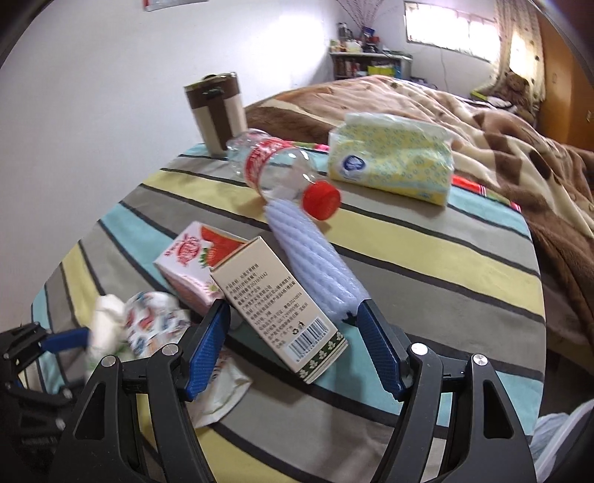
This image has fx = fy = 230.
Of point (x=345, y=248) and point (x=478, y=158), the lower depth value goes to point (x=345, y=248).
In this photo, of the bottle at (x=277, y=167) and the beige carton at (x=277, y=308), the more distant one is the bottle.
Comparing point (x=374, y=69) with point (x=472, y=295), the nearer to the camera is point (x=472, y=295).
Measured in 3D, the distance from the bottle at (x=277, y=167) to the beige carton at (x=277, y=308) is 13.0 cm.
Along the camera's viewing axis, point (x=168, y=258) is 14.7 cm out.
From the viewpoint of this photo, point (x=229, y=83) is 25.8 cm away.
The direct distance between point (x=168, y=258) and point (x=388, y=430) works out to 17.9 cm.
